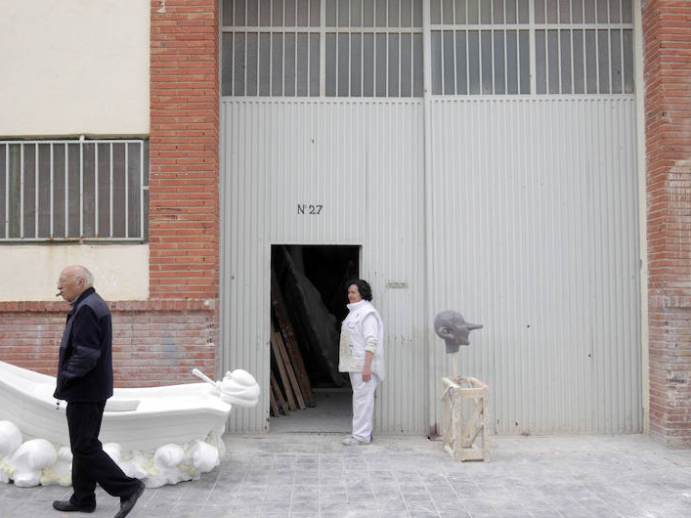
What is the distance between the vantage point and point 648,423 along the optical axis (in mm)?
7719

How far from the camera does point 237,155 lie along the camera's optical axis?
25.8 ft

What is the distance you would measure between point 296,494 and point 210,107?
13.4 ft

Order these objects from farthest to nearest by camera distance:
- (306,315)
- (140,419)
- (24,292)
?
(306,315), (24,292), (140,419)

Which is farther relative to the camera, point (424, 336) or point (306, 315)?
point (306, 315)

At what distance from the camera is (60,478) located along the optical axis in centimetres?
566

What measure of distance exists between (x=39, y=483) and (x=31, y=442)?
0.36 meters

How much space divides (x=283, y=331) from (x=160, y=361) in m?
2.62

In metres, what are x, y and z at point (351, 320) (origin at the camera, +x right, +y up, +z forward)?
(0.06, -0.66, 7.33)

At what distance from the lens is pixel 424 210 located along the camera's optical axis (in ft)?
25.8

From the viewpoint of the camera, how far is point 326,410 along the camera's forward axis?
9.20 meters

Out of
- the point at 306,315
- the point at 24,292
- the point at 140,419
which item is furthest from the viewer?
the point at 306,315

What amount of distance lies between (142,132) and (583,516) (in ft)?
18.5

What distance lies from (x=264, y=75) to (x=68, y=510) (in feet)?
16.8

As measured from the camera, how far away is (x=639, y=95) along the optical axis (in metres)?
7.93

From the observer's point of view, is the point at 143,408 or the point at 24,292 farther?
the point at 24,292

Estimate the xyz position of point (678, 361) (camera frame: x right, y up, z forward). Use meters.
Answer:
(3.48, -1.07, 7.27)

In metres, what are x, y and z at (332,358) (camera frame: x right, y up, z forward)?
(-0.21, -1.58, 10.88)

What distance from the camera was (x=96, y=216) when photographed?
7.42 meters

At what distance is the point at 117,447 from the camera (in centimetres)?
573

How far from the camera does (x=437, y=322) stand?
7.14 m

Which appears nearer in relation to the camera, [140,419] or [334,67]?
[140,419]

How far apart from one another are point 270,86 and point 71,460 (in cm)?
460
